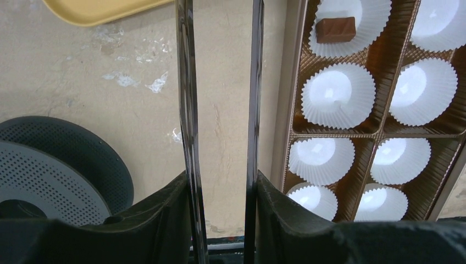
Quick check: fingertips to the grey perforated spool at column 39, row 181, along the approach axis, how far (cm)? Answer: 4.4
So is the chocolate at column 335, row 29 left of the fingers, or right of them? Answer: right
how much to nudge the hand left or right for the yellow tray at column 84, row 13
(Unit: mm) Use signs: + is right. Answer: -136
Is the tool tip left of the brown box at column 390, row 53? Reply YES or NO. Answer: YES
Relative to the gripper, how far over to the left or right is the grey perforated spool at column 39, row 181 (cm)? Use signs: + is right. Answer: -19.5
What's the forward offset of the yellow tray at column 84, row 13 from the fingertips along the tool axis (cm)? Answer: 15.1
